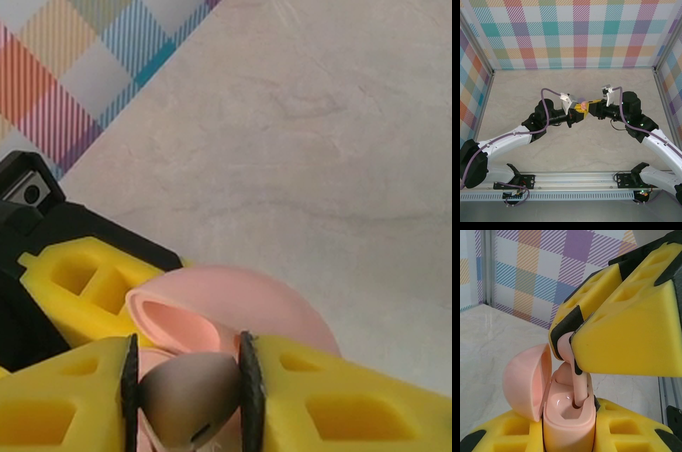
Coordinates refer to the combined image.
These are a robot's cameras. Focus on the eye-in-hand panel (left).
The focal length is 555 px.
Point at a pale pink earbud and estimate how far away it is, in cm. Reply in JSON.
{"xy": [190, 397], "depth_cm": 8.2}
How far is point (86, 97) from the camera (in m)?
0.81
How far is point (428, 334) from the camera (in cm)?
36.6
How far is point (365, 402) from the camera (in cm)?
6.8
